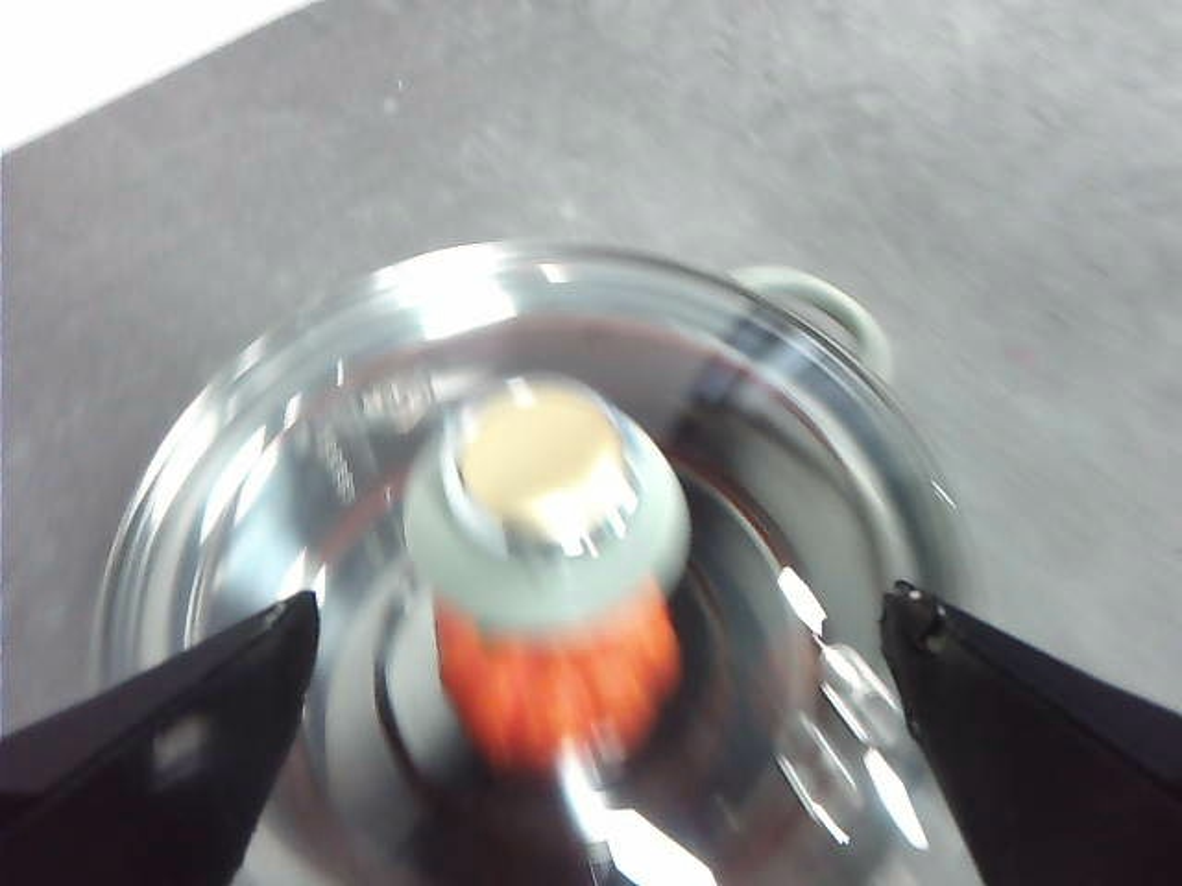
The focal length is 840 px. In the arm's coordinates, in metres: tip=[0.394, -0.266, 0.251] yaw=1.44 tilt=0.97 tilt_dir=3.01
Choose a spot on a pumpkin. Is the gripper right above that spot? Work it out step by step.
Pumpkin: at (556, 674)
Where the gripper would land: (607, 837)
Error right in the image ≈ -0.015 m
Error up in the image ≈ 0.036 m
Image right, in the arm's axes = (cos(yaw), sin(yaw)) = (cos(1.44), sin(1.44)) = (0.130, 0.991)
Image up, in the arm's axes = (-sin(yaw), cos(yaw)) = (-0.991, 0.130)
Move = error right × image right + error up × image up = -0.015 × (0.130, 0.991) + 0.036 × (-0.991, 0.130) = (-0.038, -0.010) m
Target = tip + move = (0.394, -0.266) + (-0.038, -0.010) = (0.356, -0.276) m
Distance to move = √((-0.038)² + (-0.010)²) = 0.039 m
Lined up (within 0.02 m)? 0.039 ≥ 0.02, so no
